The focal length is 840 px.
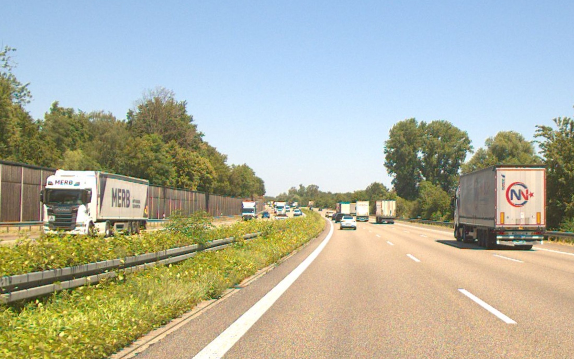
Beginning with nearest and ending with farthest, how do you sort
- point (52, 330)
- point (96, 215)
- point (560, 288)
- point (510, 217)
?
point (52, 330) < point (560, 288) < point (510, 217) < point (96, 215)

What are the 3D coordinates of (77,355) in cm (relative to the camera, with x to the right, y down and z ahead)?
(-199, 161, 829)

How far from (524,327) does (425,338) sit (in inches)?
72.4

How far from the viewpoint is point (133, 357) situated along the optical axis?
382 inches

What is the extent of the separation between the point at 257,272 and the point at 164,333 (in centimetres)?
1163

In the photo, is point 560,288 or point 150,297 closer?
point 150,297

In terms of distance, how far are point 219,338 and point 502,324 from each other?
4.25 meters

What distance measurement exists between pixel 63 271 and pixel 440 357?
550cm

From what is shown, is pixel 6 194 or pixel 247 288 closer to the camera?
pixel 247 288

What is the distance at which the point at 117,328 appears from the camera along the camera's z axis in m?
10.4

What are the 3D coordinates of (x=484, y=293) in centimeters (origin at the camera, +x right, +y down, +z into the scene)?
(406, 225, 1706)

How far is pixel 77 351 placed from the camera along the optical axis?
829cm

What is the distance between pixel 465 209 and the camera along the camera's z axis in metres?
51.7

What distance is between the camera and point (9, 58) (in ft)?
208

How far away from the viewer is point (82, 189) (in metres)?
52.8

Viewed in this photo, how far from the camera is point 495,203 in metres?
41.5

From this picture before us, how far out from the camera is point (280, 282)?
66.7ft

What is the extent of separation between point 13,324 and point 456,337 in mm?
5335

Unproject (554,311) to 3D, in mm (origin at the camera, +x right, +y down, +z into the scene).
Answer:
(4487, 2107, 13769)

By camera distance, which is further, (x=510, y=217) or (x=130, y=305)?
(x=510, y=217)

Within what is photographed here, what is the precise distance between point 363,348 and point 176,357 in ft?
7.14

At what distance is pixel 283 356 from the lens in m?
9.49

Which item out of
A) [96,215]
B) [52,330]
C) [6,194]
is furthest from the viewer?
[6,194]
